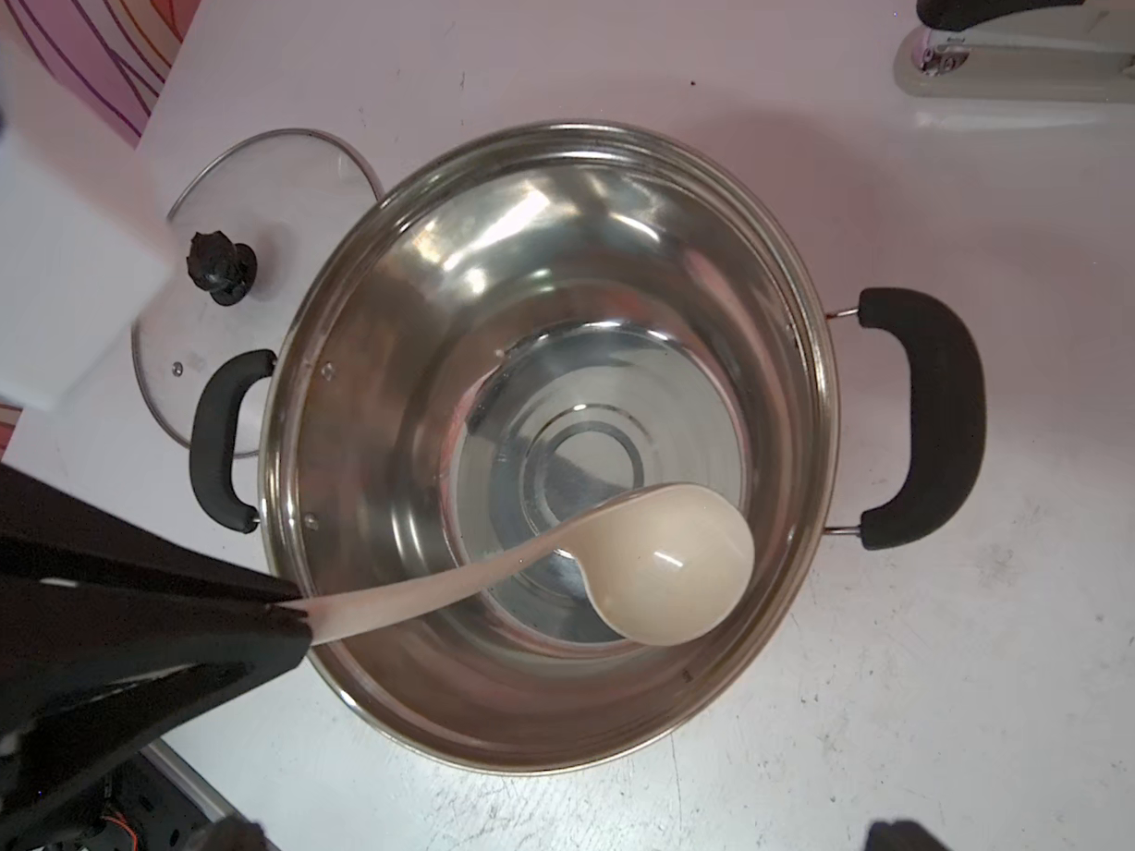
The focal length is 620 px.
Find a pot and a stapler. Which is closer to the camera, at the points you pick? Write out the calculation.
Pot: at (393, 288), depth ≈ 33.5 cm
Stapler: at (1092, 36), depth ≈ 28.8 cm
Depths: 28.8 < 33.5
Closer: stapler
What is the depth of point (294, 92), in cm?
50.2
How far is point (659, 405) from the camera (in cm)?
36.3
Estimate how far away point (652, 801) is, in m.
0.34
